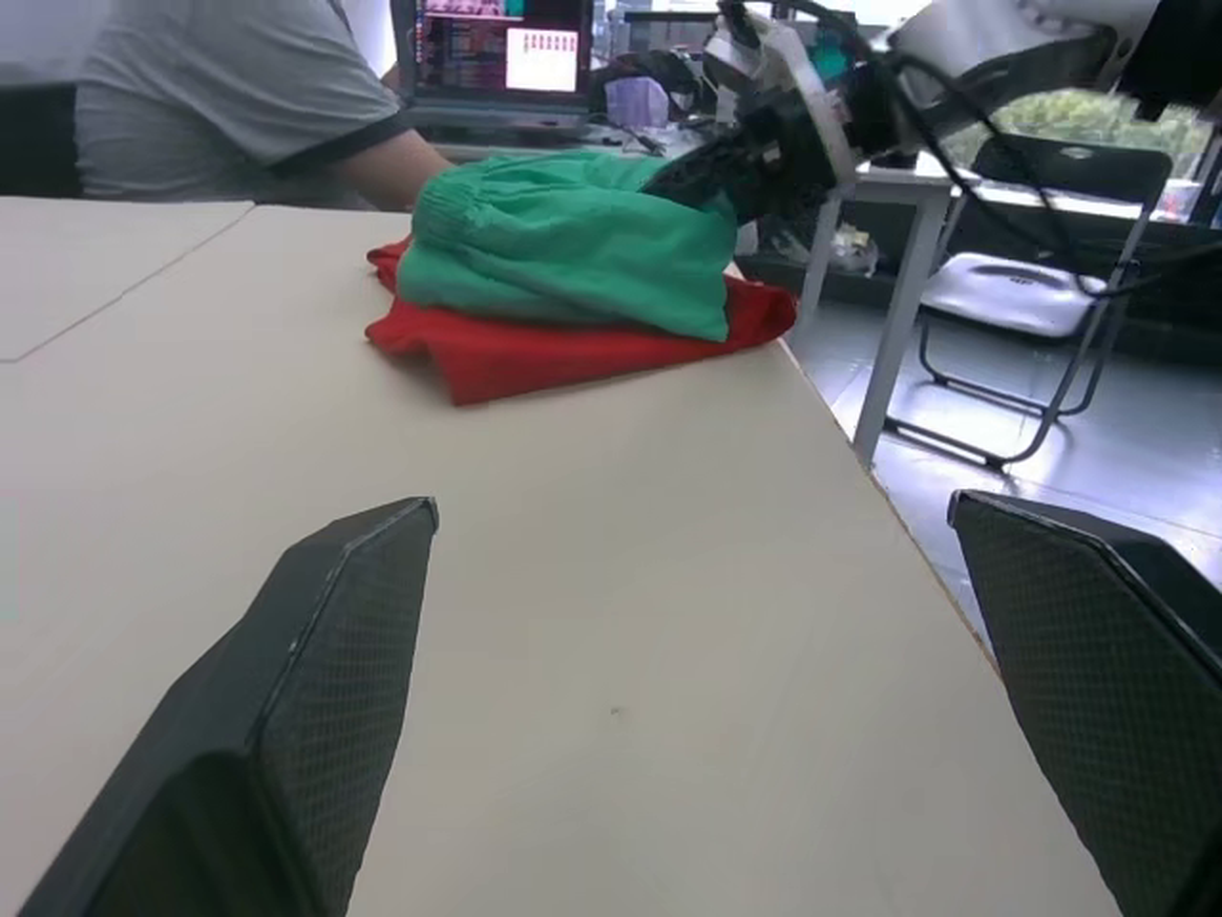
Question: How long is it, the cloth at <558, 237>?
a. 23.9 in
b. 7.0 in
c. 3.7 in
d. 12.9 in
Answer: b. 7.0 in

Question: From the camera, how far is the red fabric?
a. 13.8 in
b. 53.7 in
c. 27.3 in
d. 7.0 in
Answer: a. 13.8 in

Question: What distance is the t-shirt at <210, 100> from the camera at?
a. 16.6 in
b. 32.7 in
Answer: b. 32.7 in

